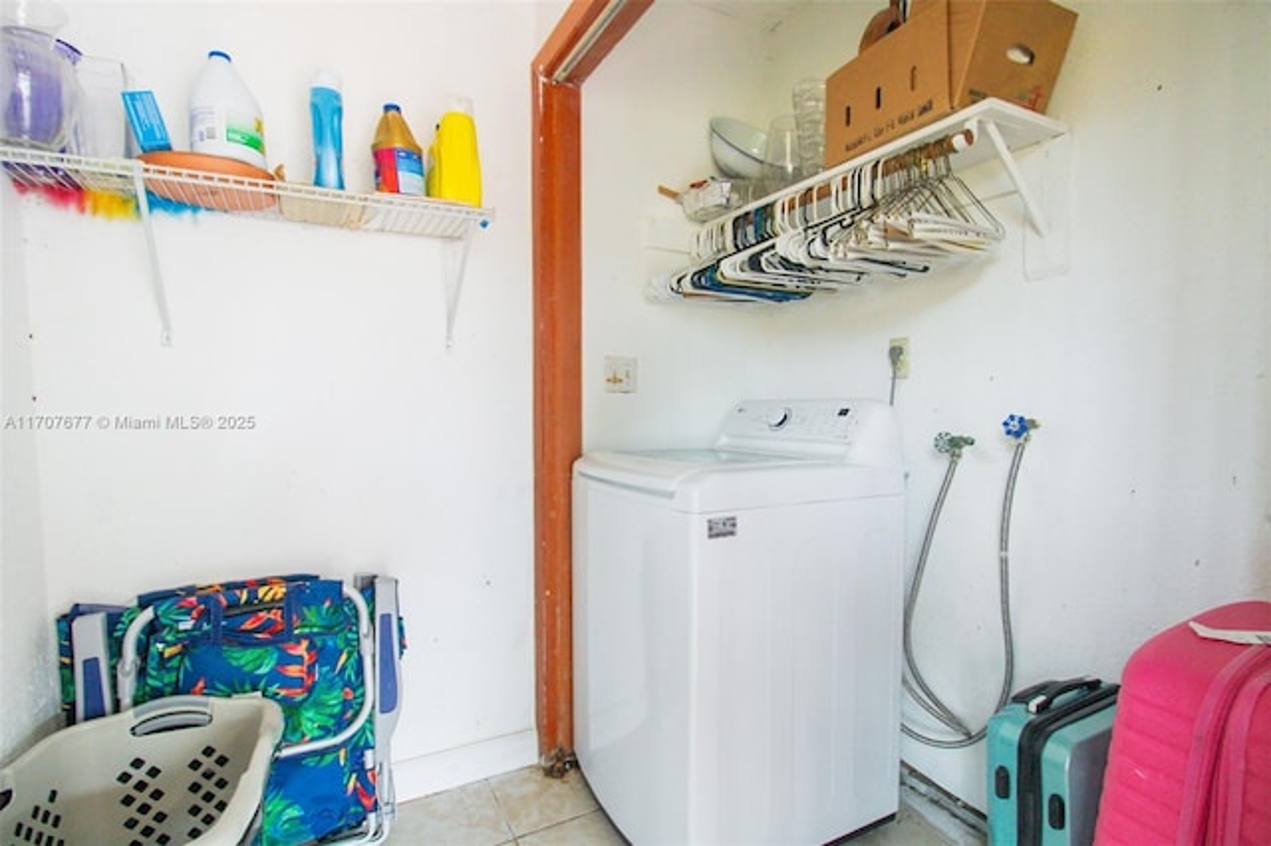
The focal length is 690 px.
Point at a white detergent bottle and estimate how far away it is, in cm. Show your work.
Location: (225, 114)
Endpoints: (207, 54), (243, 161)
Apparent span = √((243 − 207)² + (161 − 54)²) = 113 px
True span ≈ 25.7 cm
Distance from the camera = focal length × true span / apparent span = 690 × 25.7 / 113 = 156.9 cm
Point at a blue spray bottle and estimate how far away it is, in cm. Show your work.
Location: (328, 130)
Endpoints: (324, 72), (330, 187)
Apparent span = √((330 − 324)² + (187 − 72)²) = 115 px
True span ≈ 28.5 cm
Distance from the camera = focal length × true span / apparent span = 690 × 28.5 / 115 = 171.0 cm
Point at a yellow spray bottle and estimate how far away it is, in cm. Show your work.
Location: (455, 155)
Endpoints: (453, 199), (457, 98)
Apparent span = √((457 − 453)² + (199 − 98)²) = 101 px
True span ≈ 26.4 cm
Distance from the camera = focal length × true span / apparent span = 690 × 26.4 / 101 = 180.4 cm
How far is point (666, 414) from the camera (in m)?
2.312
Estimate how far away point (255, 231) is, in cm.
175.8
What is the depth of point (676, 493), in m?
1.523
